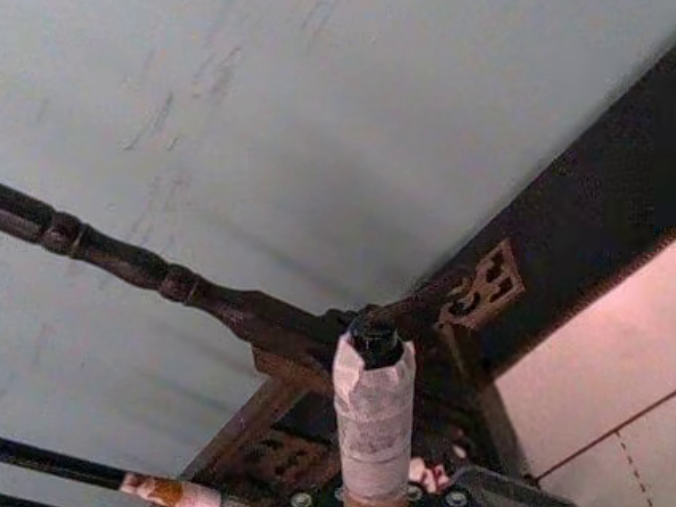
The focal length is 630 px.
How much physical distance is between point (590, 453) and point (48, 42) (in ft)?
0.928

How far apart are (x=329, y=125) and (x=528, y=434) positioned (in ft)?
0.562

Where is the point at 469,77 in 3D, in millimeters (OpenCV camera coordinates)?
(64, -86, 301)

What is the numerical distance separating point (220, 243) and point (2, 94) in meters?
0.132

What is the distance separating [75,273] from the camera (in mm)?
363

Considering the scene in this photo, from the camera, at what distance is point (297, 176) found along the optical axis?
331mm

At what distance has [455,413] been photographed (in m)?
0.264

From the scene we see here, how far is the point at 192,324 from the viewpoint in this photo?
1.315ft

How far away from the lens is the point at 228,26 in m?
0.274

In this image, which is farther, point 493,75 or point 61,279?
point 61,279

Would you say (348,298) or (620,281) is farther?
(348,298)

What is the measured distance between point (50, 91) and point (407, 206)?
190 mm

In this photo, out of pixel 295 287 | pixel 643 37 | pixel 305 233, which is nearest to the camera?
pixel 643 37

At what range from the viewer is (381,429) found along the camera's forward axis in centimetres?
10.8

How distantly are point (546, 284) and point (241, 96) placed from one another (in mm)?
171

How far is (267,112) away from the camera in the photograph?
11.98 inches

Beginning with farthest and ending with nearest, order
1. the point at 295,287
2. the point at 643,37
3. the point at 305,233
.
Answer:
1. the point at 295,287
2. the point at 305,233
3. the point at 643,37

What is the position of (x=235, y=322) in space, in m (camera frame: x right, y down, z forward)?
(-0.037, 0.025, 0.225)

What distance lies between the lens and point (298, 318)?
0.239 m

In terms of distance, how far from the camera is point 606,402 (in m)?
0.247

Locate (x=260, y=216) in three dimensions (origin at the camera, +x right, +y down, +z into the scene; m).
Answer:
(-0.043, -0.021, 0.348)

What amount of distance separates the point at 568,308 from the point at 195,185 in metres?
0.194

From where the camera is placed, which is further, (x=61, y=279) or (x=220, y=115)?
(x=61, y=279)
